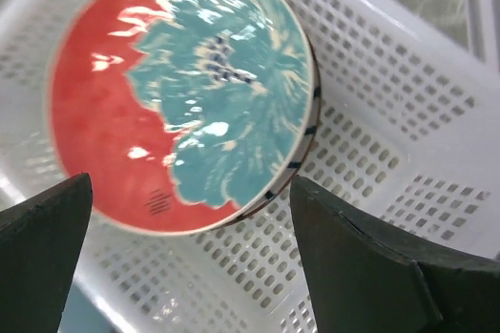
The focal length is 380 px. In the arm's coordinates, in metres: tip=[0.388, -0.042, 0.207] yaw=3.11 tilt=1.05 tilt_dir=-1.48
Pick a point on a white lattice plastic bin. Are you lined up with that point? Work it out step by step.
White lattice plastic bin: pixel (407, 149)
Going straight down, the gripper lands at: (231, 191)
Error right in the picture: about 0.134 m
Error up in the picture: about 0.034 m
Picture right, in the arm's axes = (cos(yaw), sin(yaw)) = (cos(3.11), sin(3.11)) = (-1.000, 0.032)
Picture up, in the arm's axes = (-sin(yaw), cos(yaw)) = (-0.032, -1.000)
Move = error right * picture right + error up * picture up = 0.134 * (-1.000, 0.032) + 0.034 * (-0.032, -1.000) = (-0.135, -0.030) m
Goal = tip + move = (0.388, -0.042) + (-0.135, -0.030) = (0.253, -0.072) m
Length of the move = sqrt((-0.135)^2 + (-0.030)^2) = 0.138 m
Lined up (within 0.02 m)? 0.138 >= 0.02, so no
